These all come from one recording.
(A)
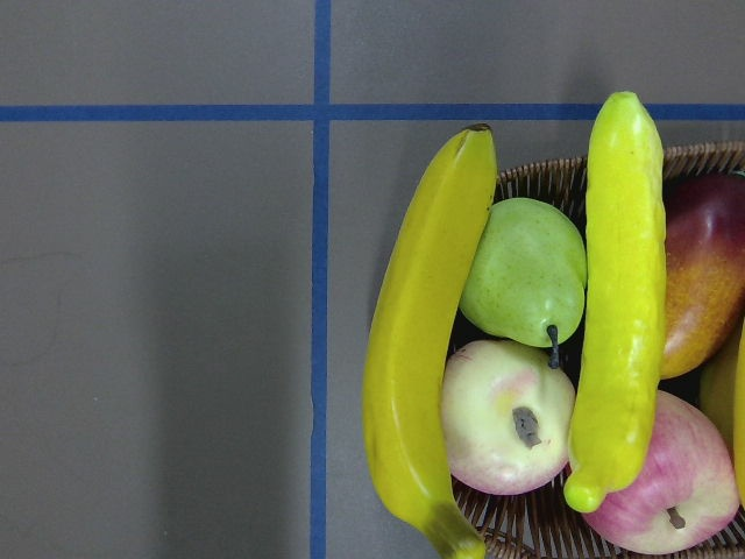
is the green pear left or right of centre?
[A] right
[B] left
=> [A] right
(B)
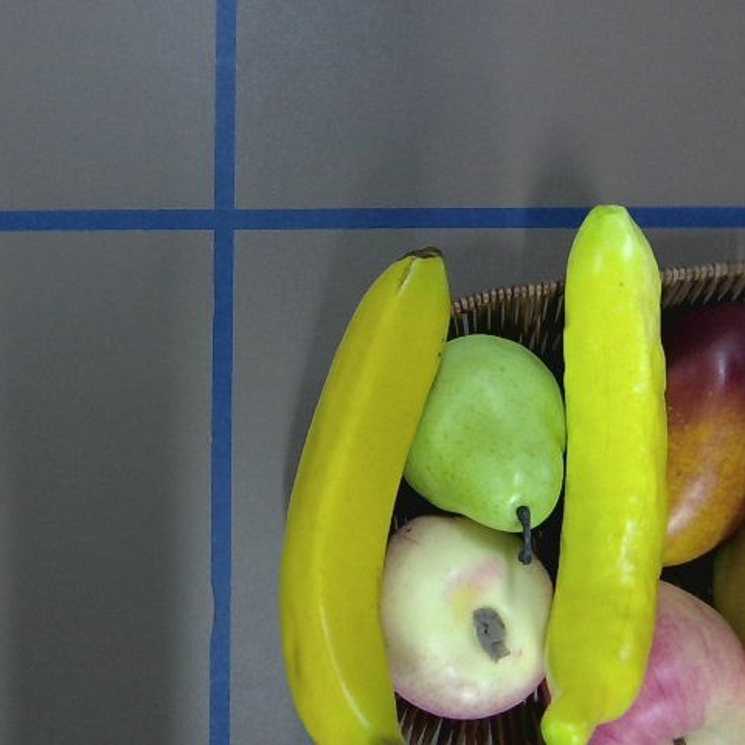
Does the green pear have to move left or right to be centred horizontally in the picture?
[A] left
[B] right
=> [A] left
